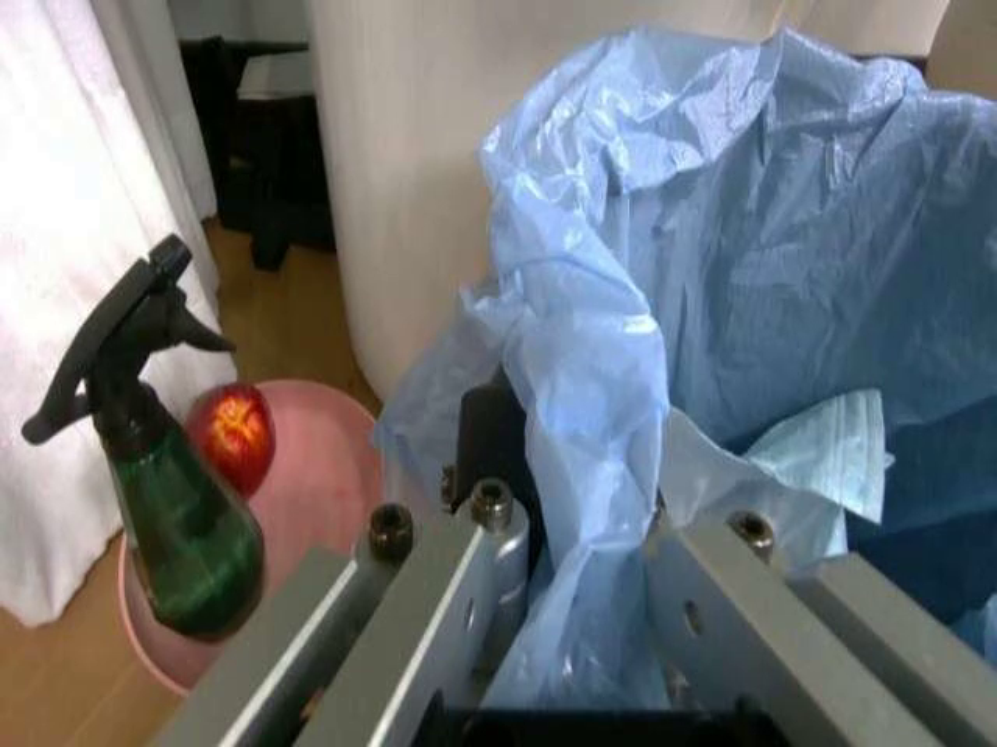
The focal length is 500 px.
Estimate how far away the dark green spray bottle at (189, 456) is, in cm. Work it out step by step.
Actual span ≈ 18.9 cm
Opposite edges: (87, 317), (262, 556)
Apparent span = √((262 − 87)² + (556 − 317)²) = 296 px
Distance = focal length × actual span ÷ apparent span = 500 × 18.9 ÷ 296 = 31.9 cm
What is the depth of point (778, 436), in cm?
21.0
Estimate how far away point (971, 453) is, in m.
0.180
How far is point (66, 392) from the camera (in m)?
0.229
